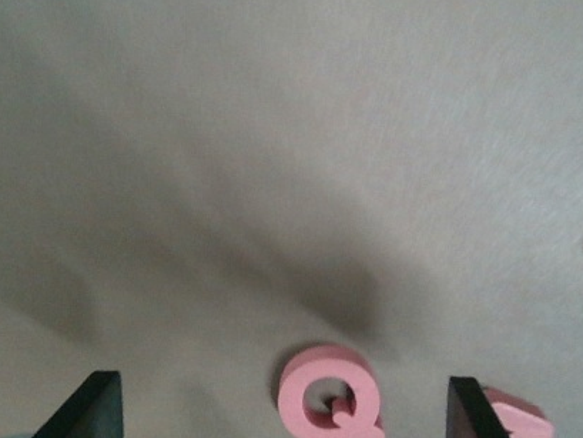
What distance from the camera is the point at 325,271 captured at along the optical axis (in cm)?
17.4

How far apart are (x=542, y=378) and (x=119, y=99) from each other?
161 millimetres

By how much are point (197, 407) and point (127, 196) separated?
7.4cm

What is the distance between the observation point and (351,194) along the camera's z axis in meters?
0.167

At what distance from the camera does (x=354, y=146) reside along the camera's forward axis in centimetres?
16.3

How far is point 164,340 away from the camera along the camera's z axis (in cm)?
18.1

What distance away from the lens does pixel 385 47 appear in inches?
6.10

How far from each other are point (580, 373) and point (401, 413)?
6.1cm

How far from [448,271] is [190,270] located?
81mm

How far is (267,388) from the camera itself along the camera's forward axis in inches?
7.29

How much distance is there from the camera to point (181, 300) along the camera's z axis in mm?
177

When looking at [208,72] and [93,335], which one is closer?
[208,72]

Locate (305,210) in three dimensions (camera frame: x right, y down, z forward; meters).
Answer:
(0.004, -0.003, 0.168)

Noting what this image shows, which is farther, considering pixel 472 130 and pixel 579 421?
pixel 579 421

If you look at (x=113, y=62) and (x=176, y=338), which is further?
(x=176, y=338)

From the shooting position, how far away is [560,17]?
5.95 inches

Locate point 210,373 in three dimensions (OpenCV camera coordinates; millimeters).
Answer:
(-26, 50, 184)

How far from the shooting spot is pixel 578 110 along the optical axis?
0.158 meters

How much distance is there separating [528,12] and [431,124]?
4.2 centimetres

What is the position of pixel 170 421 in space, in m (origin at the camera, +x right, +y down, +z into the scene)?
(-0.040, 0.067, 0.189)

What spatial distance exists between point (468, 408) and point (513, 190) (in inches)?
2.71
